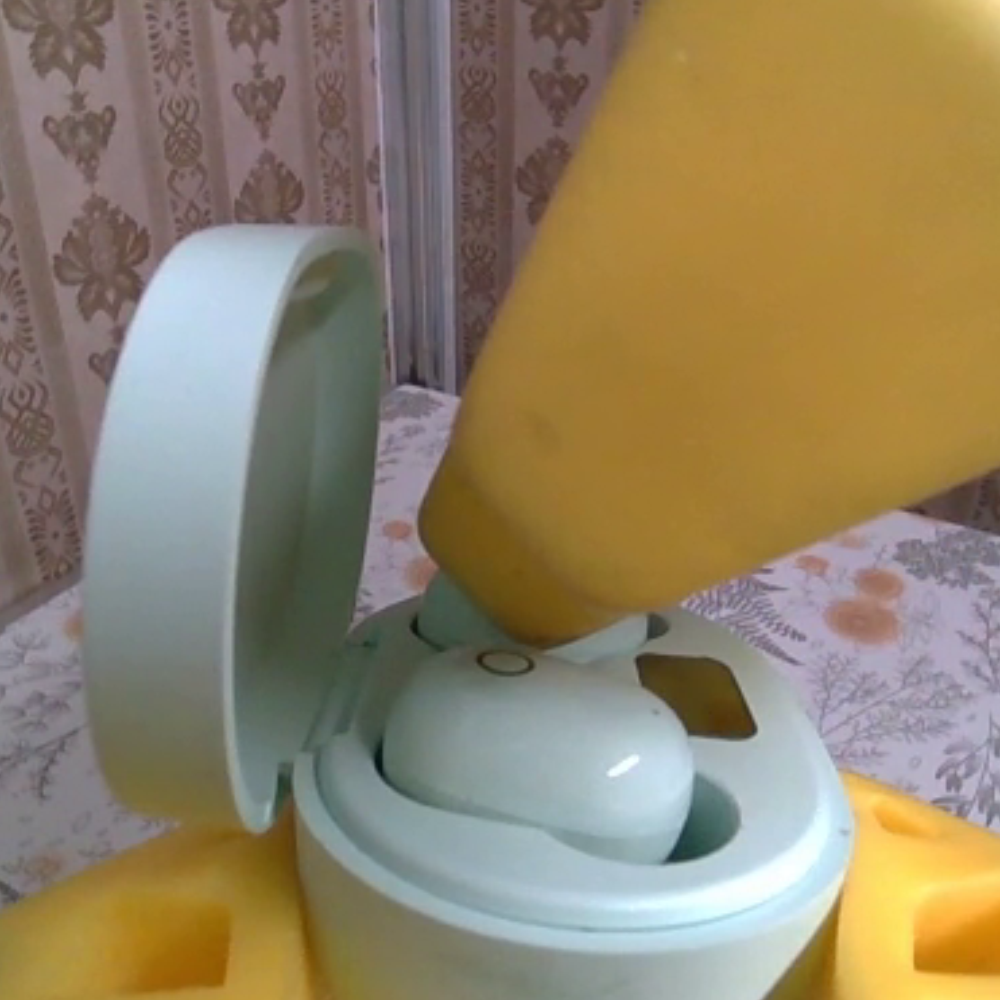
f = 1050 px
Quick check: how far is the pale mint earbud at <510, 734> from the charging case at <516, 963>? I get 1.3 cm.
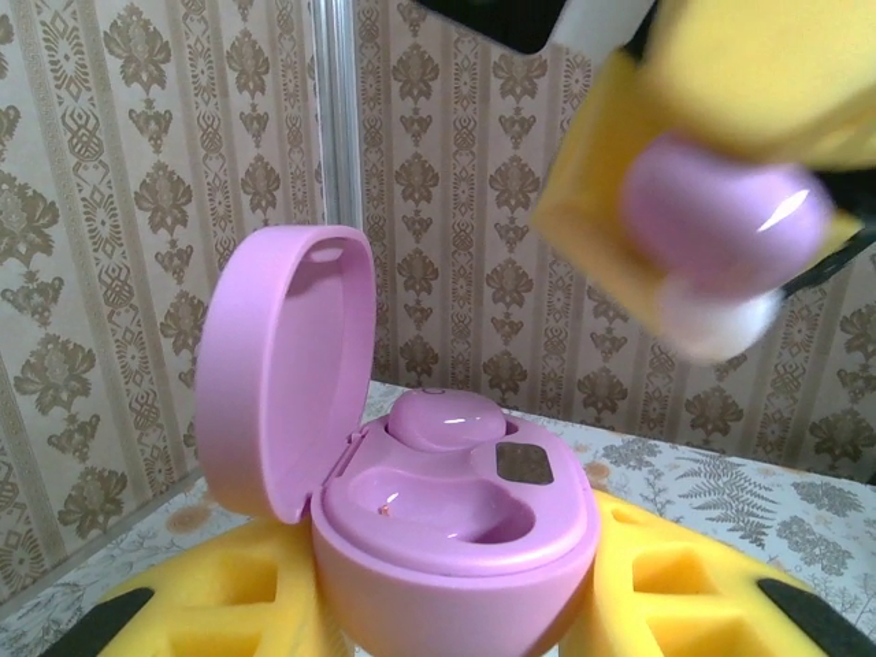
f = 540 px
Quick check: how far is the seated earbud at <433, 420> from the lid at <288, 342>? I get 2.7 cm.
